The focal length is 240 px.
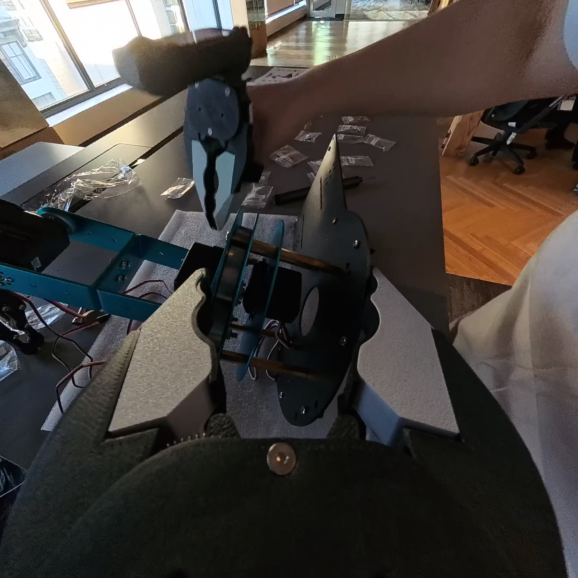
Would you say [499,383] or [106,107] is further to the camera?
[106,107]

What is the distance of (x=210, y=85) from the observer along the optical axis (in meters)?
0.233

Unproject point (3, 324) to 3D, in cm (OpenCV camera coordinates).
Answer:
(-27.5, 3.4, 23.4)

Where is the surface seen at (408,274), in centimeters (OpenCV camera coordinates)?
(15.1, -1.9, 30.6)

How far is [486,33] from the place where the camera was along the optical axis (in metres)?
0.213

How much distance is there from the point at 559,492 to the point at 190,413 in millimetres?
219

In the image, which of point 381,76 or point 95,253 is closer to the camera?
point 381,76

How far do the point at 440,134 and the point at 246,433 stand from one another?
3.741m

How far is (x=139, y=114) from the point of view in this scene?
3507mm

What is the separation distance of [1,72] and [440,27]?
3335mm

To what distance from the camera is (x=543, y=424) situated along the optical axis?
0.158m

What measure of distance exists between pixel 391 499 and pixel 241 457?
0.029 meters

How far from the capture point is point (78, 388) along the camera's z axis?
0.766ft

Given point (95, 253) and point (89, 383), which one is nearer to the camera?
point (89, 383)

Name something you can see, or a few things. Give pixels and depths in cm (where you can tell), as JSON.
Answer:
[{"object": "robot arm kit", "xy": [281, 300], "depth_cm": 17.4}, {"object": "teal discs", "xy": [233, 281], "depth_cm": 12.5}, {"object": "black base plate", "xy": [328, 281], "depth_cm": 15.6}, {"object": "black screwdriver", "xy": [300, 194]}]

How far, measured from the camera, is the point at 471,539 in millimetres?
40

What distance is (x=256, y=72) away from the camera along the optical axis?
869mm

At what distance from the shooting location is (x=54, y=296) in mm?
149
